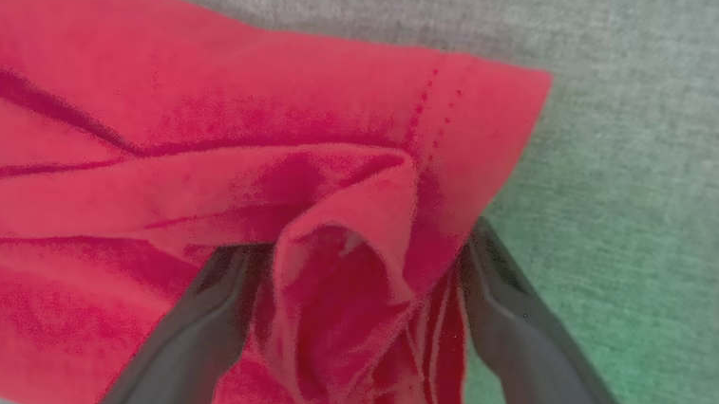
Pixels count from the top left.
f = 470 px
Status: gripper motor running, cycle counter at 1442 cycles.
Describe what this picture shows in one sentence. Two dark gripper fingers are closed around a bunched part of a red piece of fabric with a stitched edge, lying on a grey-green cloth-like surface.
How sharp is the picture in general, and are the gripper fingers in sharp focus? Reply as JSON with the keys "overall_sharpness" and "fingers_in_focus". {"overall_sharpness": "somewhat soft", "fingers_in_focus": false}
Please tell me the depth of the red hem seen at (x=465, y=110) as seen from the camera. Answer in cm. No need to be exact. around 8 cm
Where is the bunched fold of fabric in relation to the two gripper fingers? Between the two fingers
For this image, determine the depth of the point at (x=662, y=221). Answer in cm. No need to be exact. around 9 cm
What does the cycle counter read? 1442 cycles
